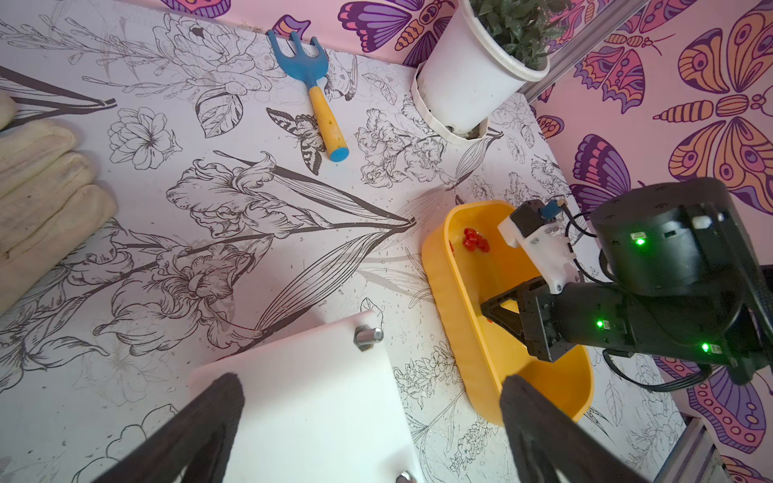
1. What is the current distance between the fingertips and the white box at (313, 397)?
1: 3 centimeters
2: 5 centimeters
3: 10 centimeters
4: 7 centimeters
4
